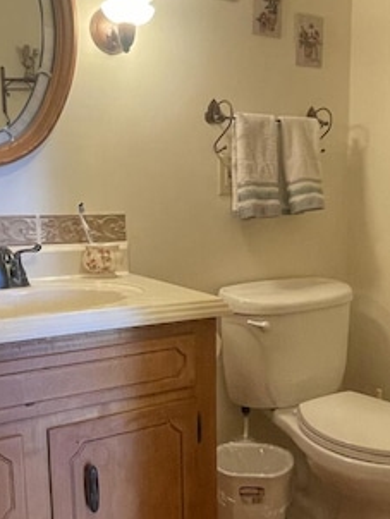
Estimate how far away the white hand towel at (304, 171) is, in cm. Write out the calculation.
Endpoints: (299, 116), (304, 214)
Real span: about 31.7 cm
Span in pixels = sqrt((304 - 299)^2 + (214 - 116)^2) = 98 px
Focal length: about 590 px
Distance from the camera = focal length * real span / span in pixels = 590 * 31.7 / 98 = 190.8 cm
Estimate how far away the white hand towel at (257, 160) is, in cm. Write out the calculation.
Endpoints: (256, 113), (258, 219)
Real span: about 33.2 cm
Span in pixels = sqrt((258 - 256)^2 + (219 - 113)^2) = 106 px
Distance from the camera = focal length * real span / span in pixels = 590 * 33.2 / 106 = 184.8 cm
